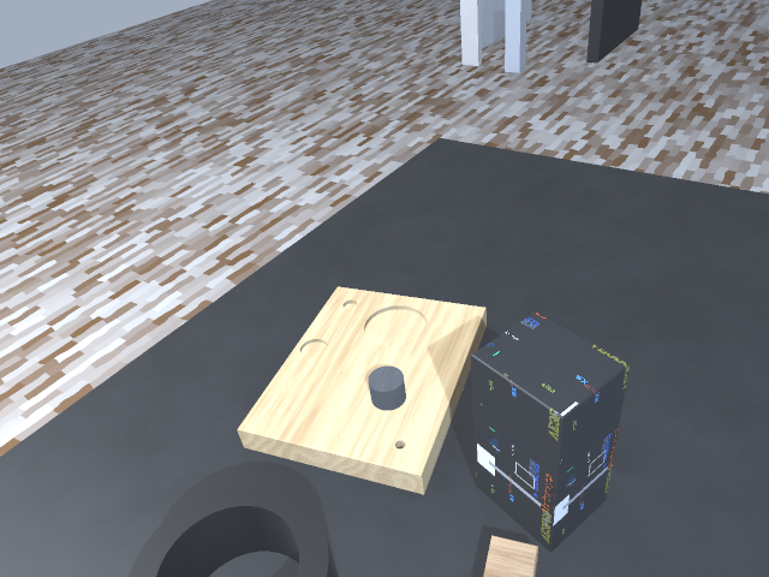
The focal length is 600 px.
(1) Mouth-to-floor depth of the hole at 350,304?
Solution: 4 millimetres.
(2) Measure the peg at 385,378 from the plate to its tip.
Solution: 19 millimetres.
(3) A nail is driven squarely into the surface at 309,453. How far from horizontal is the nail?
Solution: 1°.
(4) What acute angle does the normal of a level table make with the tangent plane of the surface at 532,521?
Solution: 0°.
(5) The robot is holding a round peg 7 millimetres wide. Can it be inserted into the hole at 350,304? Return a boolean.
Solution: True
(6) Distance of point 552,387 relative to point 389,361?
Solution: 187 millimetres.
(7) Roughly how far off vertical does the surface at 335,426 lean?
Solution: 90°.
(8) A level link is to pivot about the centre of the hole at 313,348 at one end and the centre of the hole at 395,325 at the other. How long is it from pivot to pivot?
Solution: 70 millimetres.
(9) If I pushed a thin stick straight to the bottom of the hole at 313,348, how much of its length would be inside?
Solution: 3 millimetres.
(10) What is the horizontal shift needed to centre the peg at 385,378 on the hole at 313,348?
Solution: 86 millimetres.
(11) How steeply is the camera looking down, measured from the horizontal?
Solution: 36°.
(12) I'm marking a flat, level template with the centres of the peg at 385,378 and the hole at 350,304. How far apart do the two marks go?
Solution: 118 millimetres.
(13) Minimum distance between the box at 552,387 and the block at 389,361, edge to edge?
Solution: 31 millimetres.
